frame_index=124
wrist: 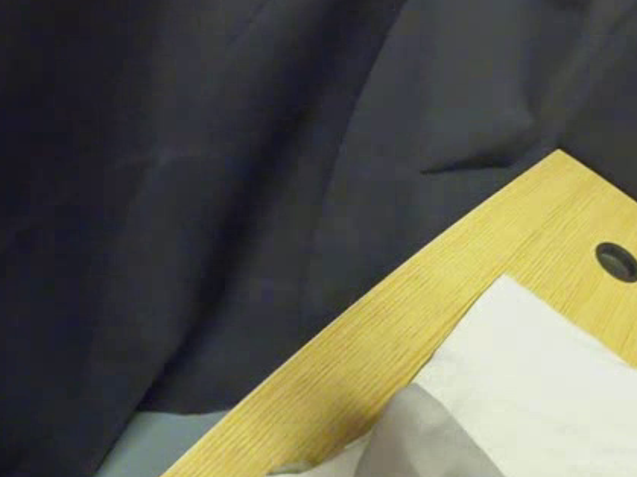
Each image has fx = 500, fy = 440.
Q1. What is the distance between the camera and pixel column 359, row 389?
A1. 27.7 centimeters

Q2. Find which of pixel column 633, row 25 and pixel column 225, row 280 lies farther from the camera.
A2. pixel column 225, row 280

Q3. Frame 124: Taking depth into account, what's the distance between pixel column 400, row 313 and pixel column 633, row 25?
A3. 38.5 centimeters

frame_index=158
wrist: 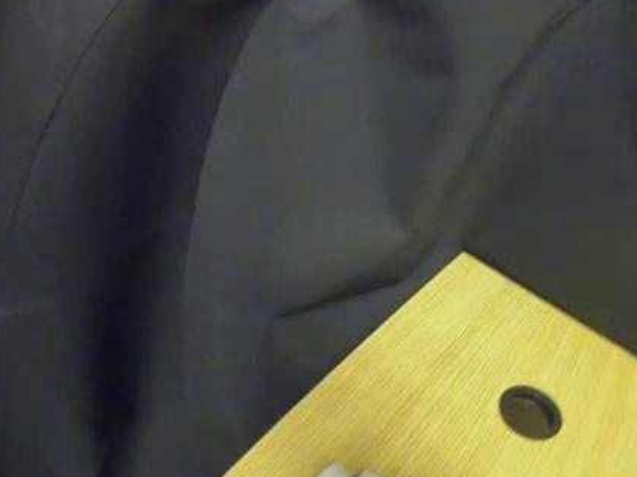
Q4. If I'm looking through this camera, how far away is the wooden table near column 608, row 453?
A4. 28.4 centimeters

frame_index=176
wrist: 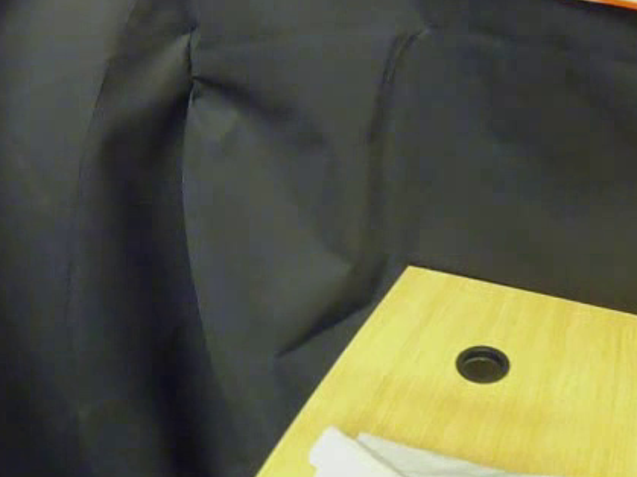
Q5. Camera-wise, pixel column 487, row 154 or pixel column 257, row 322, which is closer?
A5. pixel column 487, row 154

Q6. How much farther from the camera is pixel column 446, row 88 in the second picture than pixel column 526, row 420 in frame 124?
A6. 7.2 centimeters

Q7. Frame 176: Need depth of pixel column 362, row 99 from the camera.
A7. 46.2 centimeters

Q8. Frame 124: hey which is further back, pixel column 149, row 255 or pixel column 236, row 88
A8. pixel column 149, row 255

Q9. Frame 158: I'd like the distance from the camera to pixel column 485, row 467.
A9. 27.5 centimeters

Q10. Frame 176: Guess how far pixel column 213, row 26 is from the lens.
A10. 44.1 centimeters

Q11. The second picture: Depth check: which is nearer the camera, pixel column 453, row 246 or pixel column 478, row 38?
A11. pixel column 478, row 38

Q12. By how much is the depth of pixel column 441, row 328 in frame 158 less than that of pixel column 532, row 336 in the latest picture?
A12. 8.0 centimeters

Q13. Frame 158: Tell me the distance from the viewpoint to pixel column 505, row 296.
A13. 42.5 centimeters

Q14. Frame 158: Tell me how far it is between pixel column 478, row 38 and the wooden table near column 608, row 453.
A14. 36.9 centimeters

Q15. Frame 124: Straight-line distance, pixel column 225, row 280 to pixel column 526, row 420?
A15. 41.4 centimeters

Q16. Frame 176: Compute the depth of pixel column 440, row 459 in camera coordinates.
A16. 34.0 centimeters

